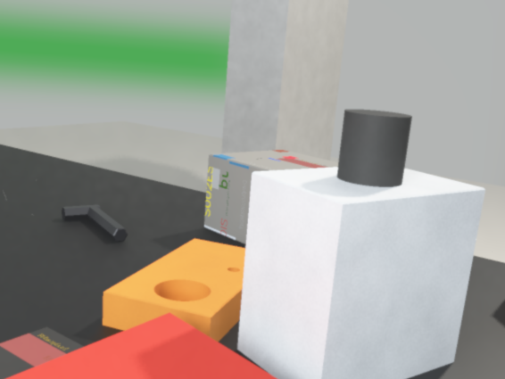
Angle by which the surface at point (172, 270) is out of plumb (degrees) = 90
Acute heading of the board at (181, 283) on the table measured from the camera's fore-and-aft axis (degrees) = 19
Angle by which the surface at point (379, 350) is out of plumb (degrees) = 0
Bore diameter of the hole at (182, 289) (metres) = 0.023
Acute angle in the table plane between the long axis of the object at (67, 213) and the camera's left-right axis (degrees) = 58
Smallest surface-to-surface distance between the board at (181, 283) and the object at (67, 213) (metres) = 0.052
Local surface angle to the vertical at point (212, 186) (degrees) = 0
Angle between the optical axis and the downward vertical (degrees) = 78
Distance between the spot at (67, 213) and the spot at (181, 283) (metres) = 0.149
